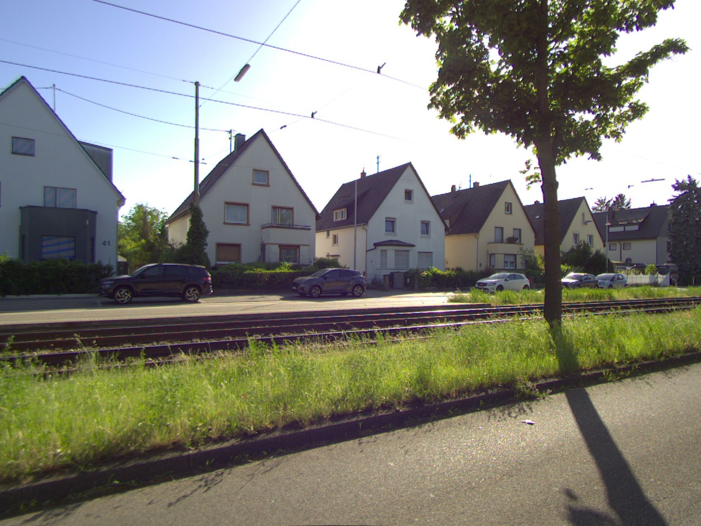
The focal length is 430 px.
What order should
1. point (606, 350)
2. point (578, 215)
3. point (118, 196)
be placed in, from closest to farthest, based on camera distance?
point (606, 350)
point (118, 196)
point (578, 215)

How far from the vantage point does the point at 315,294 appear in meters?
22.7

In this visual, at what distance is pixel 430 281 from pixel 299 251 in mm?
9868

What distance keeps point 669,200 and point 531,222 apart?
21.3 metres

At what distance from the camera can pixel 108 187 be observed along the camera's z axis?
25.9m

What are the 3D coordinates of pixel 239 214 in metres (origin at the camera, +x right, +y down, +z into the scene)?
(-7.97, -3.39, 30.85)

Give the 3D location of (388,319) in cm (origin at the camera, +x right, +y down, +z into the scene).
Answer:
(109, 156, 1246)

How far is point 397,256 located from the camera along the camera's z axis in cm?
3671

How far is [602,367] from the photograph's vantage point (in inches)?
244

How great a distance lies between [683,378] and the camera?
6.12 m

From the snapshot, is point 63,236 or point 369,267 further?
point 369,267

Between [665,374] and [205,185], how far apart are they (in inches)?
1120

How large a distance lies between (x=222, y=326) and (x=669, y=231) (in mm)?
69182

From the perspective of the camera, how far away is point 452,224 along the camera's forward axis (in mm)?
46553

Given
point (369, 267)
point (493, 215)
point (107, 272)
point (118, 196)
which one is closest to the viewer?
point (107, 272)

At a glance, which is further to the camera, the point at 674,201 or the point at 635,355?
the point at 674,201

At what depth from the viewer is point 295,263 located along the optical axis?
93.1 feet

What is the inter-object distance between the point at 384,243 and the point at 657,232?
49754 mm

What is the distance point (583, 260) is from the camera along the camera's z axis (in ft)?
149

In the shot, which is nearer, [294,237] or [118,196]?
[118,196]

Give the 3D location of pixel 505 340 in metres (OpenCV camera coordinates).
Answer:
(2.41, 1.17, 6.77)

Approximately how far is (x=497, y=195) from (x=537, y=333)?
4054 centimetres

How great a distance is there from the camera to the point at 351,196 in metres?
40.6
